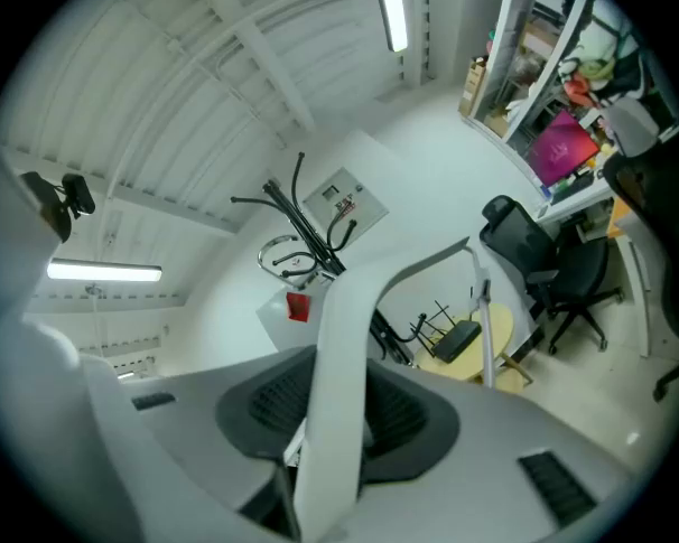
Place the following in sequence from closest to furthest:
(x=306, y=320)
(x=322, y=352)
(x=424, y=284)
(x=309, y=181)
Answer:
(x=322, y=352)
(x=306, y=320)
(x=424, y=284)
(x=309, y=181)

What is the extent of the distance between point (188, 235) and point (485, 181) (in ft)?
10.422

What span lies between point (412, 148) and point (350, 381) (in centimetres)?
187.5

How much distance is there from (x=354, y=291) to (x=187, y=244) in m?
2.504

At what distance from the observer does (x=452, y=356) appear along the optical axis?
65.7 cm

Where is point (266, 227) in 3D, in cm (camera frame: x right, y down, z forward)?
(-81.3, -48.0, 174.4)

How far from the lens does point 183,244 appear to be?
162.8cm

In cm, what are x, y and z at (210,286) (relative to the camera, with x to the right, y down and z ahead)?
(-177.8, 21.7, 199.4)

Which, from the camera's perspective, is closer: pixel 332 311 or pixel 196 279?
pixel 332 311

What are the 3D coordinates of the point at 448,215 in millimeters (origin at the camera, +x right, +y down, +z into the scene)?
(816, -411, 1092)

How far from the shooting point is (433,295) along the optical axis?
3.560ft

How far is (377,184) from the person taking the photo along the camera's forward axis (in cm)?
123.8

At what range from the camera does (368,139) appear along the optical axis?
4.204 feet

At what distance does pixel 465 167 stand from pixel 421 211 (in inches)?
28.44

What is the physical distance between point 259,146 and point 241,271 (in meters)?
1.392

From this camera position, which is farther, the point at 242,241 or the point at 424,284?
the point at 242,241

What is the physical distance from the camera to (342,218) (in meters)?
1.299

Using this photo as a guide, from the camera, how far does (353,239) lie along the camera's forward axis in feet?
4.147

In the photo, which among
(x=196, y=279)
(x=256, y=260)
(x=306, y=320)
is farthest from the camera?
(x=196, y=279)

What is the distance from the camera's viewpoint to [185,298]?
2277 millimetres

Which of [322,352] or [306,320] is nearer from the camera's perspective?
[322,352]

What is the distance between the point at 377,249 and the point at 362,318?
3.783 ft

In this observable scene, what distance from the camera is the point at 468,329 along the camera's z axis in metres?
0.697
